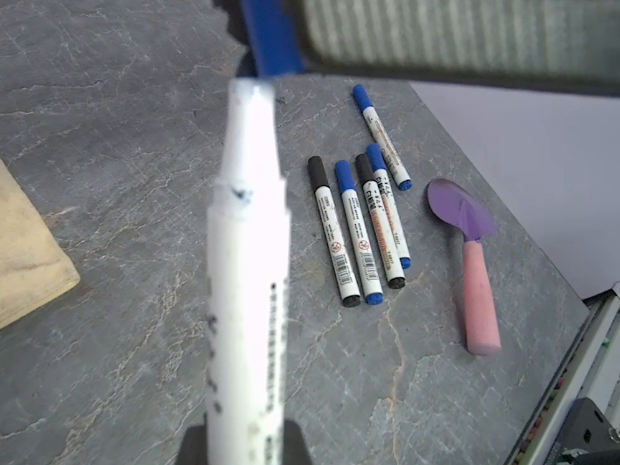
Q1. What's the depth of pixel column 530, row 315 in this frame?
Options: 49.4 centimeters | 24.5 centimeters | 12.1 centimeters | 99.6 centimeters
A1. 49.4 centimeters

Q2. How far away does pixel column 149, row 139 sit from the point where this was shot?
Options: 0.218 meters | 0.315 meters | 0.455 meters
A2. 0.315 meters

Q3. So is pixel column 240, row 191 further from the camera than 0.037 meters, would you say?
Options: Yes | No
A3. Yes

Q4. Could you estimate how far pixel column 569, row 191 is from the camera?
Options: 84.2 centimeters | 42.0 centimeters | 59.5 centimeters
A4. 59.5 centimeters

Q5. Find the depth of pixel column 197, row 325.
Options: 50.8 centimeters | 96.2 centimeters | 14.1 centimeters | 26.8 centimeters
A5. 26.8 centimeters

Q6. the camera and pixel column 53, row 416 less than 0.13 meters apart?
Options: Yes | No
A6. No

